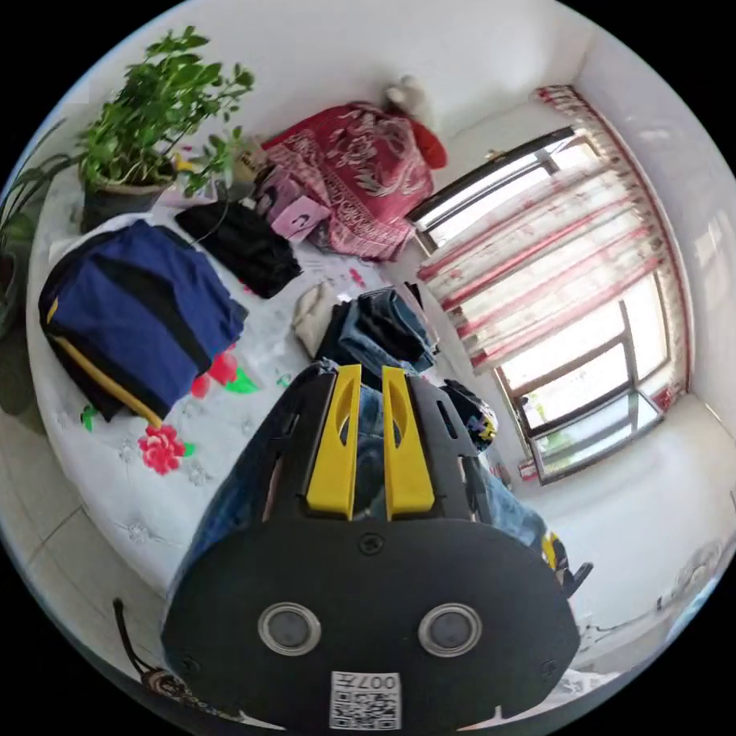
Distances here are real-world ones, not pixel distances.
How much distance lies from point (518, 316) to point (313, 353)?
1.778m

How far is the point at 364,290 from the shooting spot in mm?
1371

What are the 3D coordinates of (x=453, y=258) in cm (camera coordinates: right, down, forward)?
(69.9, -91.0, 167.6)

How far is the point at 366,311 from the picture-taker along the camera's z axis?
2.644 ft

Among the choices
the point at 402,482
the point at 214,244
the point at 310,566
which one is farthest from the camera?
the point at 214,244

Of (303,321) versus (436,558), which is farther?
(303,321)

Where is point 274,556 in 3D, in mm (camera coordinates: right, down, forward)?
(-24, 47, 42)

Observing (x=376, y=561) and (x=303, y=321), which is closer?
(x=376, y=561)

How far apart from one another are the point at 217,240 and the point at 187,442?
630mm

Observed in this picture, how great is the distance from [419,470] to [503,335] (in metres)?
2.075

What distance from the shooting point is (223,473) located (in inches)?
15.33

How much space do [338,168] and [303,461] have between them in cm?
139.6

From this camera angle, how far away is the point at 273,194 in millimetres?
788

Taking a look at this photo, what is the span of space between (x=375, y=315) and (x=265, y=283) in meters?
0.397

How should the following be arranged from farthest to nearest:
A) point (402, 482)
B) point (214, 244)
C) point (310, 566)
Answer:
point (214, 244) > point (402, 482) > point (310, 566)

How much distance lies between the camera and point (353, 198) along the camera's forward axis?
1021mm

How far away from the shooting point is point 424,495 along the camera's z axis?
63mm

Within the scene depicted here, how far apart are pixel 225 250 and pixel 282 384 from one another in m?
0.490

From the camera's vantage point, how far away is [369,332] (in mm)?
758

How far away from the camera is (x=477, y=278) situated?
165.7cm

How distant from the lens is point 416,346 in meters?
0.849

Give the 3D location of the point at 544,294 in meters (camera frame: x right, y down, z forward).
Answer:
(1.494, -0.628, 1.515)

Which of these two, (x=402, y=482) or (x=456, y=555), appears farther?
(x=402, y=482)
